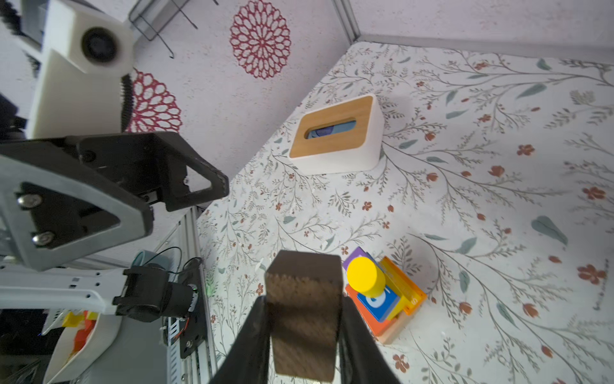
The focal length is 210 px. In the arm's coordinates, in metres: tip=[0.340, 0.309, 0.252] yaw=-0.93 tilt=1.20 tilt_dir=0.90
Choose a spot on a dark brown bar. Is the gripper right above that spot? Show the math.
Dark brown bar: at (304, 300)
Going straight down, the gripper lands at: (303, 308)
Gap right in the picture ≈ 0.012 m
Gap up in the picture ≈ -0.001 m
Picture right, in the arm's axes = (cos(yaw), sin(yaw)) = (cos(-0.93), sin(-0.93)) = (0.598, -0.802)
Picture up, in the arm's axes = (-sin(yaw), cos(yaw)) = (0.802, 0.598)
Move = gap right * picture right + gap up * picture up = 0.012 * (0.598, -0.802) + (-0.001) * (0.802, 0.598) = (0.006, -0.010) m
Target = tip + move = (0.340, 0.309) + (0.006, -0.010) = (0.346, 0.299) m
Distance to move = sqrt(0.006^2 + (-0.010)^2) = 0.012 m
Lined up (within 0.02 m)? 0.012 < 0.02, so yes
